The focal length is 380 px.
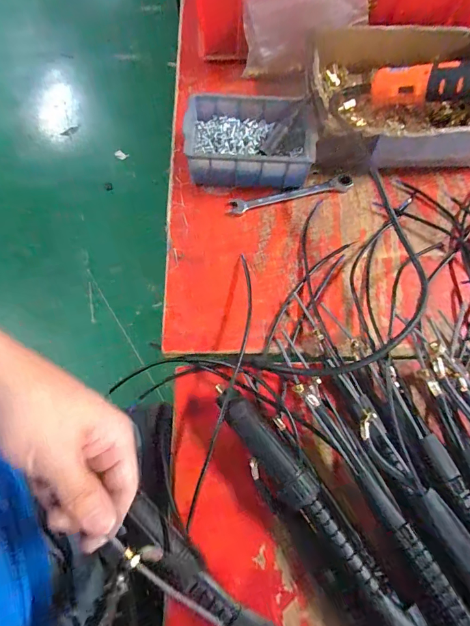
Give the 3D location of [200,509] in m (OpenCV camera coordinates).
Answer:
(-0.030, 0.171, 0.331)

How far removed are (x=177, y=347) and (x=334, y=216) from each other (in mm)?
237

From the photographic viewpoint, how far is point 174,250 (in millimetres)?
425

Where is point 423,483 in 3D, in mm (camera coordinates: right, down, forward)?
(152, 138, 307)

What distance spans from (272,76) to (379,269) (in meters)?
0.319

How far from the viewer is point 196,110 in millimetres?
446

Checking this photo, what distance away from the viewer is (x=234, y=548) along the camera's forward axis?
1.056 ft

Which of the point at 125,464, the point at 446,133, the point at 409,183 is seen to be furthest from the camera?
the point at 409,183

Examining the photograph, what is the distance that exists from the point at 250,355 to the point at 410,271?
0.199 m

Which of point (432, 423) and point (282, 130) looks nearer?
point (432, 423)

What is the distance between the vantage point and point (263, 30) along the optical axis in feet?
1.588

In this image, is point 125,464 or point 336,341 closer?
point 125,464

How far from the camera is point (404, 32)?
0.488 meters

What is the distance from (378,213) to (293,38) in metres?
0.260

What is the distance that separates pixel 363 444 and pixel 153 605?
9.76 inches

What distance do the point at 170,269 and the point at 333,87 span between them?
0.330m

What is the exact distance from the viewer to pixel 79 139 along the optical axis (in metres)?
1.503

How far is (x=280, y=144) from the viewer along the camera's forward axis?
0.446 meters

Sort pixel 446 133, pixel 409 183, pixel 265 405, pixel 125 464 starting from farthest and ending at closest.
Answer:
pixel 409 183
pixel 446 133
pixel 265 405
pixel 125 464

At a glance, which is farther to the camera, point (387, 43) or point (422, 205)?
point (387, 43)

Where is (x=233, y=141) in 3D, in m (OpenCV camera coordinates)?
(-0.002, -0.205, 0.455)

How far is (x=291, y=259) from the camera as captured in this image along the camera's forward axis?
16.75 inches

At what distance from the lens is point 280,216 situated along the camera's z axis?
1.463ft
